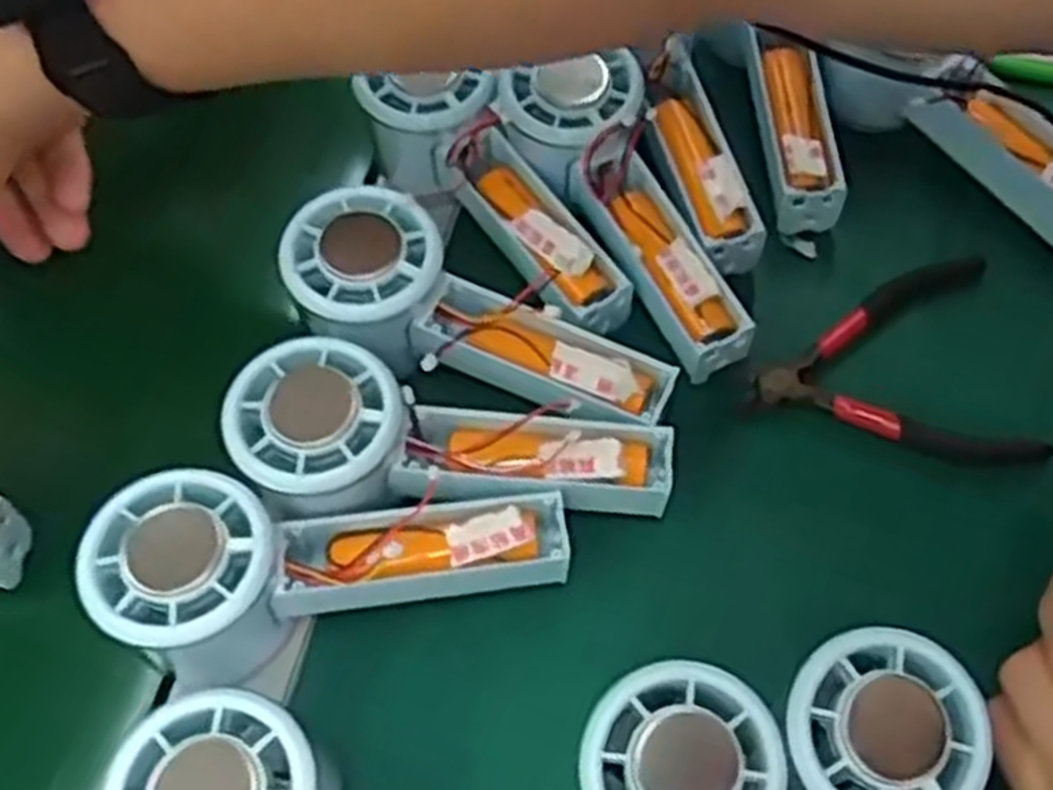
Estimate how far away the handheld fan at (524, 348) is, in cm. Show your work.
Edges: (285, 226), (658, 423)
True span ≈ 15.7 cm
Span in the image = √((658 − 285)² + (423 − 226)²) = 422 px
Focal length ≈ 1040 px
Depth = focal length × true span / span in the image = 1040 × 15.7 / 422 = 38.7 cm
